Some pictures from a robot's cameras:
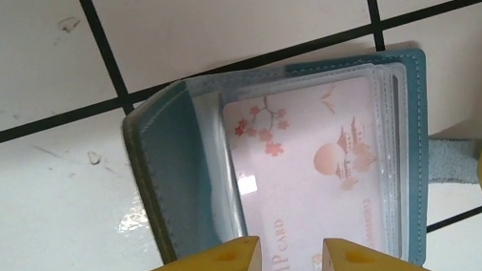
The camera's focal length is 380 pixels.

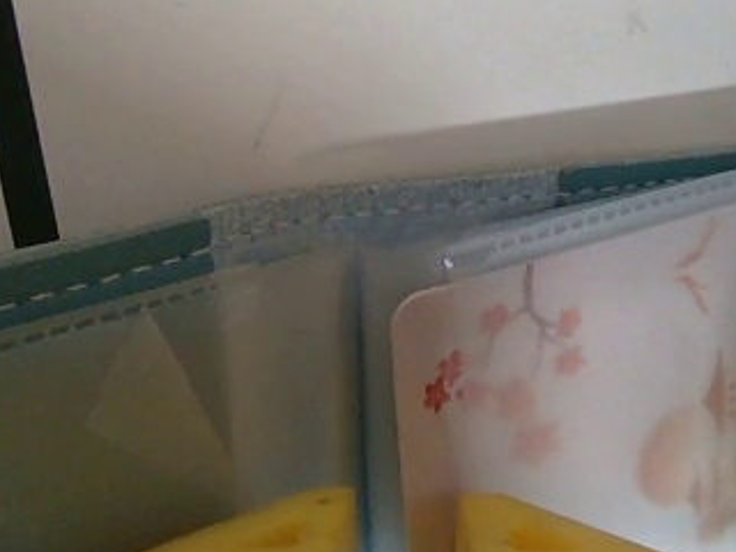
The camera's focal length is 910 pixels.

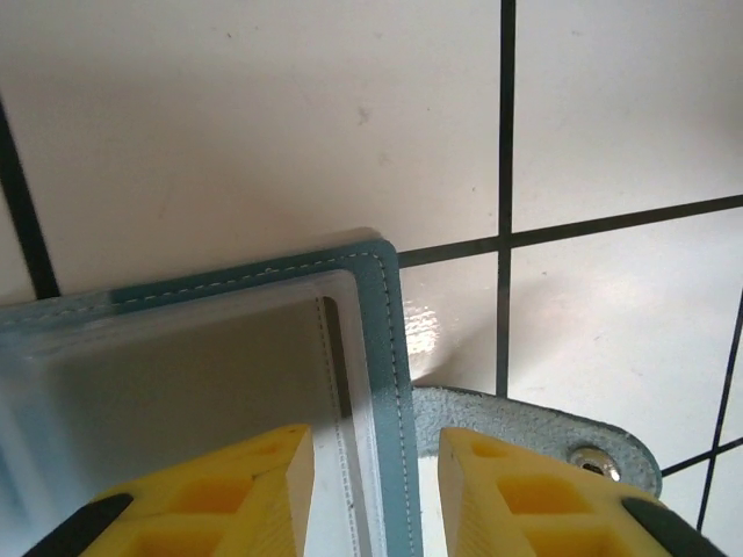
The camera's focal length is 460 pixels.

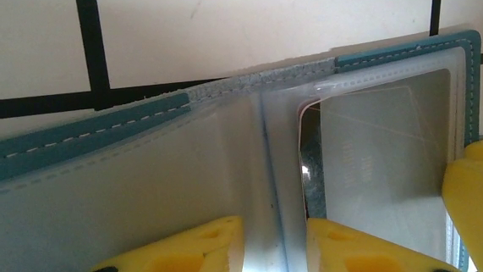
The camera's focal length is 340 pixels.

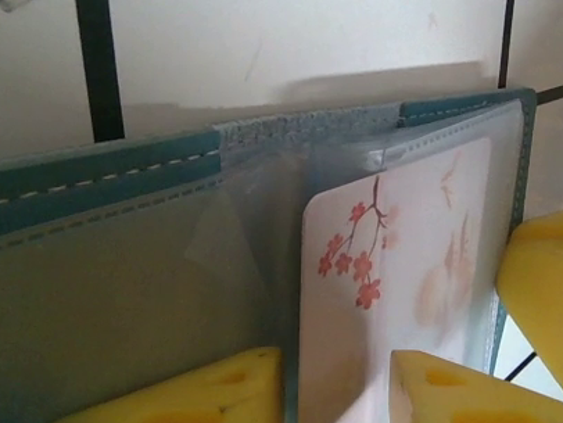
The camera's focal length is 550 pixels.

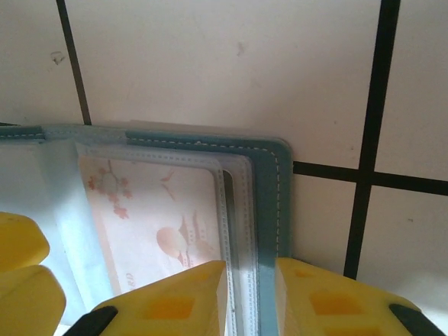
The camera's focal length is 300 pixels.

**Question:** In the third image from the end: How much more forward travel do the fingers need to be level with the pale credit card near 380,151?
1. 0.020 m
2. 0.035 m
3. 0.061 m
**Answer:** 1. 0.020 m

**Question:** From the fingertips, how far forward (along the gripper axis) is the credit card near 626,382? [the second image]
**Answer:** 0.014 m.

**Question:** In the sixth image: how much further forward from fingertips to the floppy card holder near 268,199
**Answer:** 0.009 m.

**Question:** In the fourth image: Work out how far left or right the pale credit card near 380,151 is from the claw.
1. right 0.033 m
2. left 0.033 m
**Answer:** 1. right 0.033 m

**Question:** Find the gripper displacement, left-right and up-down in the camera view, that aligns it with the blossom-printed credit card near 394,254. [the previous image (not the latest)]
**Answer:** Right 0.010 m, up 0.018 m.

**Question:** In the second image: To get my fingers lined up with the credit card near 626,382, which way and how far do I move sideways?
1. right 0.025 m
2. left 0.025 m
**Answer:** 1. right 0.025 m

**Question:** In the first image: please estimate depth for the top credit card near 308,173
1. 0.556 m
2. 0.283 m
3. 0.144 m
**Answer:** 3. 0.144 m

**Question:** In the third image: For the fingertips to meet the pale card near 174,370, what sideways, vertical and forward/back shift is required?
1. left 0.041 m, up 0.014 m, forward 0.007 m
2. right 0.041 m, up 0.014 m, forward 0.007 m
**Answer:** 1. left 0.041 m, up 0.014 m, forward 0.007 m

